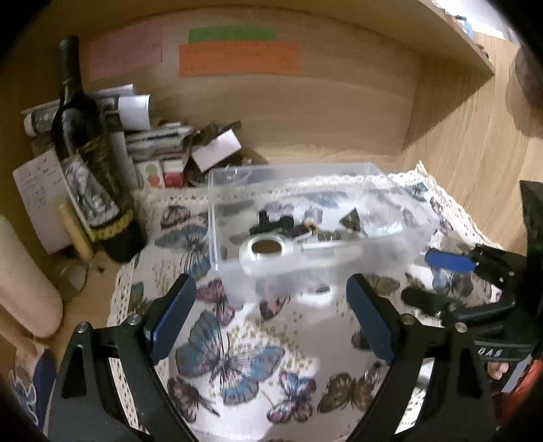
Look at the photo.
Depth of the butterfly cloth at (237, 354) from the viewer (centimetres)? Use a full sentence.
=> The range from the camera to the butterfly cloth at (237, 354) is 15.7 centimeters.
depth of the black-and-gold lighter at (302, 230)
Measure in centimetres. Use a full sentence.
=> The black-and-gold lighter at (302, 230) sits 26.2 centimeters from the camera.
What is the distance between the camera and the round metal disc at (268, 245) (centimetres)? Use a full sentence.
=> The estimated depth of the round metal disc at (268, 245) from the camera is 21.2 centimeters.
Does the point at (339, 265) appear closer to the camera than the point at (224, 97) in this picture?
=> yep
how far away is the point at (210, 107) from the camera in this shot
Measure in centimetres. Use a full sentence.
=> By my estimate, the point at (210, 107) is 31.1 centimeters from the camera.
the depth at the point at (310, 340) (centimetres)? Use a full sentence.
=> The point at (310, 340) lies at roughly 17.0 centimeters from the camera.
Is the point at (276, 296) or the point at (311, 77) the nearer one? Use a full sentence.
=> Of the point at (311, 77) and the point at (276, 296), the one nearer the lens is the point at (276, 296).
